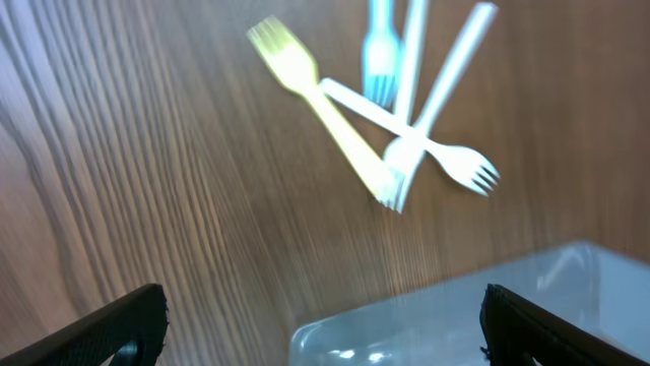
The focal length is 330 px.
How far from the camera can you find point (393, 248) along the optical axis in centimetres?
27.6

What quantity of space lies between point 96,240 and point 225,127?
12.5cm

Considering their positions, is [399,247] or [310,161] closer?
[310,161]

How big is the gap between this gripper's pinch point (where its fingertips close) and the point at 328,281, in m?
0.185

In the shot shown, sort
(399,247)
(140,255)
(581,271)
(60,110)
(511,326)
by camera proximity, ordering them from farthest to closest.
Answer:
(581,271) > (399,247) > (140,255) > (60,110) > (511,326)

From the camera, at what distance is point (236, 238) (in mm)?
253

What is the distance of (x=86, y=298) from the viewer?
24.5 centimetres

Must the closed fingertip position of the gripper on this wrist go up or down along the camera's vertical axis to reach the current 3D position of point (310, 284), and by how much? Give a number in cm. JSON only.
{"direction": "down", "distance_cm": 4.9}

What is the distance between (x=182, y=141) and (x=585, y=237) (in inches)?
14.29

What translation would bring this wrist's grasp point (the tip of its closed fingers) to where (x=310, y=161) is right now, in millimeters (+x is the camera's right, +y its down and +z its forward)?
(-11, -51, 153)

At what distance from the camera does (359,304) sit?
0.932ft

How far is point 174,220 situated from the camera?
242 millimetres

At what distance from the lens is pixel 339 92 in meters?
0.240

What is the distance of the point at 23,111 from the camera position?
0.211 meters

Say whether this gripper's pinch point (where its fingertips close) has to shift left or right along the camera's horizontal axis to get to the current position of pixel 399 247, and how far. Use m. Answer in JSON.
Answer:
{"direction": "right", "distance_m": 0.063}

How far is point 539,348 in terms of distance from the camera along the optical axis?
0.071 m

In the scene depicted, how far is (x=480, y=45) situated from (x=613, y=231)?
22.7 centimetres

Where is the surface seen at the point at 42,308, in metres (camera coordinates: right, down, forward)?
(-0.210, 0.092, 0.241)

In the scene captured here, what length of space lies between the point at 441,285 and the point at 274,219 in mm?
161

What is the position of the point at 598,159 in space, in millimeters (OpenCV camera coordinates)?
(243, -22, 290)

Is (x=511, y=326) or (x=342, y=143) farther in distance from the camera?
(x=342, y=143)

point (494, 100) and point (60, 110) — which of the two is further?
point (494, 100)

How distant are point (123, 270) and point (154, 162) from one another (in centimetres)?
8.7

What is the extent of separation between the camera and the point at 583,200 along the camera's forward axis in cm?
29.8

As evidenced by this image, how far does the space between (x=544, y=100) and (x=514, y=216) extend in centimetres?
10.0

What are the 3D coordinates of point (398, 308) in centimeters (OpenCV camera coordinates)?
(6.4, 11.0, 29.2)

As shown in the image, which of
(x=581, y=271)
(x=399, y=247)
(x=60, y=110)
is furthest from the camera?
(x=581, y=271)
